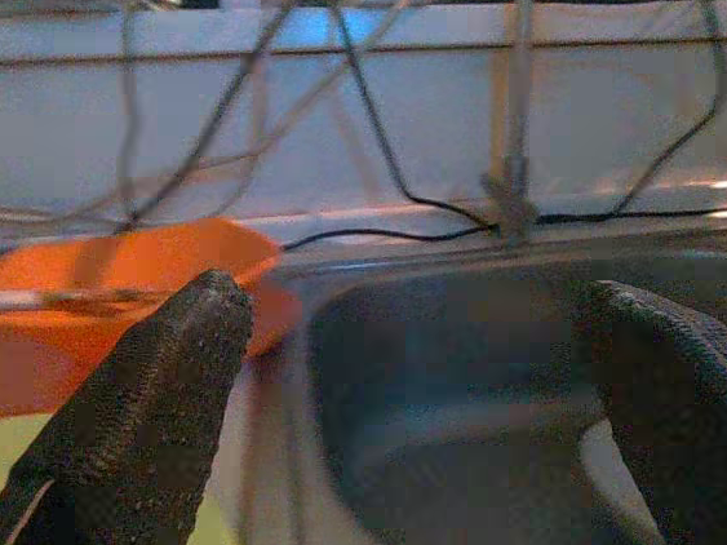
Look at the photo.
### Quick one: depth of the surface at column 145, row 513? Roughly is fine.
7 centimetres from the camera.

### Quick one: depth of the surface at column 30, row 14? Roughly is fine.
43 centimetres from the camera.

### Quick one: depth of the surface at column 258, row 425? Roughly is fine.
28 centimetres from the camera.

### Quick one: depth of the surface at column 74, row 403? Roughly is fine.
7 centimetres from the camera.

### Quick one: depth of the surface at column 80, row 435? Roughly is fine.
6 centimetres from the camera.

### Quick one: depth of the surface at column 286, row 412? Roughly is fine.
30 centimetres from the camera.

